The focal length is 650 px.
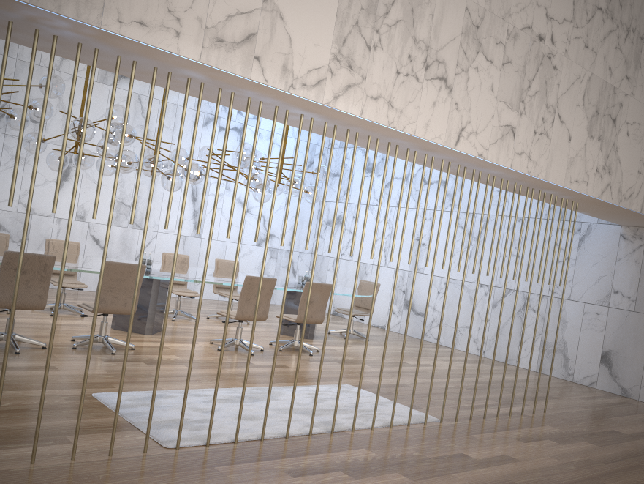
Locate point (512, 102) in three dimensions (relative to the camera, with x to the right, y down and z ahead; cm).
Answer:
(176, -128, 604)

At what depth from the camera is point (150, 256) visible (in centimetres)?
869

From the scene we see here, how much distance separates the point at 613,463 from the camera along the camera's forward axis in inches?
230

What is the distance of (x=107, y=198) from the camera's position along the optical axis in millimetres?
11800

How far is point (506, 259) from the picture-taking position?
37.2 ft

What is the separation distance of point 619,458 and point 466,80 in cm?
372

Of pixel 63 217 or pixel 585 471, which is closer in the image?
pixel 585 471

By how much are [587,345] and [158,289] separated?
652 cm

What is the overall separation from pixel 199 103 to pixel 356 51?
4.12ft

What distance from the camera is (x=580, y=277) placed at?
407 inches

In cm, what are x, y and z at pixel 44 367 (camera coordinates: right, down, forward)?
(-257, 116, 592)

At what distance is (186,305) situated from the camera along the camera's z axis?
470 inches

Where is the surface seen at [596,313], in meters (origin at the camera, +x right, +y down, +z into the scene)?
(4.20, 1.09, 10.07)

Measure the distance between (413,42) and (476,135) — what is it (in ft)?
3.65

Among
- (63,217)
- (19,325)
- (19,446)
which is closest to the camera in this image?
(19,446)

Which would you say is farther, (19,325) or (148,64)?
(19,325)

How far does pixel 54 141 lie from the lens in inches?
436

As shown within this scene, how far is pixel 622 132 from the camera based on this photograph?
7.51m

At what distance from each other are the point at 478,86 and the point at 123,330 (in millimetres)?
5407

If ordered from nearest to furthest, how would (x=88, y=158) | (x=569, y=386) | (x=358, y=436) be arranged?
(x=358, y=436)
(x=88, y=158)
(x=569, y=386)

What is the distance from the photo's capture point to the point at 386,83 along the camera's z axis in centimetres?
494

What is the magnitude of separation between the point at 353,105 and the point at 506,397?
16.1ft

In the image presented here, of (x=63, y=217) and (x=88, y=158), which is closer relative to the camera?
(x=88, y=158)
